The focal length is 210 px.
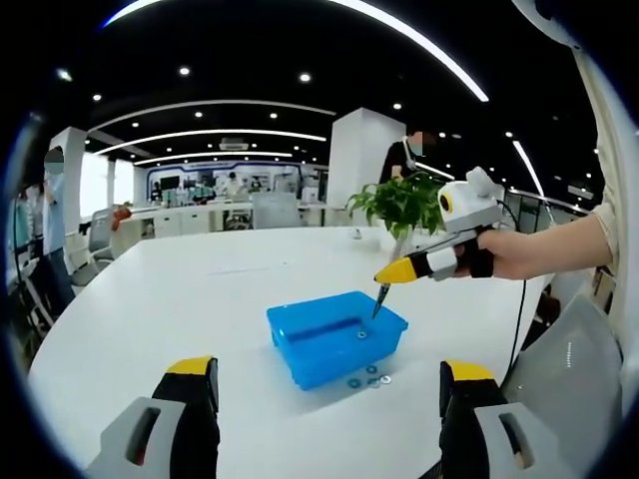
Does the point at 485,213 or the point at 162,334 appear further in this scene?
the point at 162,334

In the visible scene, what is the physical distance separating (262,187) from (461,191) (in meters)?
5.302

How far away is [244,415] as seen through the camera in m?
0.166

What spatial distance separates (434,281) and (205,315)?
1.915ft

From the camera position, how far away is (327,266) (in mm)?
629

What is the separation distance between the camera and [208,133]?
3.529 meters

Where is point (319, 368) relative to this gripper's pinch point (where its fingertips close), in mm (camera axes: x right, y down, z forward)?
(-17, 62, 94)

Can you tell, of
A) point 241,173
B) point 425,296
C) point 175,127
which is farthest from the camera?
point 241,173

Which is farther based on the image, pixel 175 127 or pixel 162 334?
pixel 175 127

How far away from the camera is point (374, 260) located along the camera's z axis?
0.712 m

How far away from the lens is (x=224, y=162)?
4.418 metres

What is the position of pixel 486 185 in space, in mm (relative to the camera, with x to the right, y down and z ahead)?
(189, -90, 193)

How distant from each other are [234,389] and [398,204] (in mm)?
692

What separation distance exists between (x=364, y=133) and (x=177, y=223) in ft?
9.336

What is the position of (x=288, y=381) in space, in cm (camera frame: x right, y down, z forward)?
(-5.3, 15.1, 22.5)

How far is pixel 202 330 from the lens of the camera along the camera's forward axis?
11.35 inches

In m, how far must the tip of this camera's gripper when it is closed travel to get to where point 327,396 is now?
0.138

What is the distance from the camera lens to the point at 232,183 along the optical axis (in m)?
4.605

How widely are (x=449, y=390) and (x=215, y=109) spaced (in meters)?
4.532

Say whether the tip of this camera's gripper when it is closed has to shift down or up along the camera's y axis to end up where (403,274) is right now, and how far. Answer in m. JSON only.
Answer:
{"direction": "up", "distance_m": 0.040}

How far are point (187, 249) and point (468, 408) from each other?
879 millimetres

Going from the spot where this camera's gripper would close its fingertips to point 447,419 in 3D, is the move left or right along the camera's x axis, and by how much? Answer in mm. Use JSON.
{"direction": "right", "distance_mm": 44}

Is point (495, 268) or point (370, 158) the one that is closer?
point (495, 268)

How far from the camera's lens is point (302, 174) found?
16.399 ft

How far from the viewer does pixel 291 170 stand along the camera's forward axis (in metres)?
4.972

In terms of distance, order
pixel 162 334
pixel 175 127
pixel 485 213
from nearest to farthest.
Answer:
pixel 485 213, pixel 162 334, pixel 175 127

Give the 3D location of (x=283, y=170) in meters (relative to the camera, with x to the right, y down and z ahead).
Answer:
(-1.217, -2.257, 4.931)
